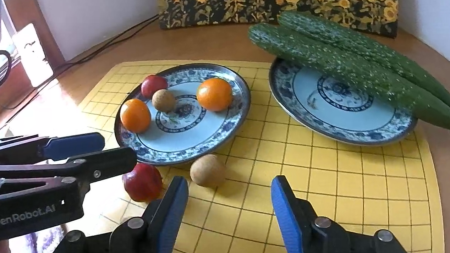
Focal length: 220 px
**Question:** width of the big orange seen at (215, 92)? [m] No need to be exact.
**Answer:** 0.04 m

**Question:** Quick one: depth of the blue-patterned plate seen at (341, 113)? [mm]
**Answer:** 198 mm

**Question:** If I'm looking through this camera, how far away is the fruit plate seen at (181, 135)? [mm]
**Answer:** 208 mm

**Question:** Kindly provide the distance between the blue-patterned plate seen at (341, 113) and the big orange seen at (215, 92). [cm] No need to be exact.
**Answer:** 13 cm

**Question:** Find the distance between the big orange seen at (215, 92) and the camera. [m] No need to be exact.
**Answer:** 0.20 m

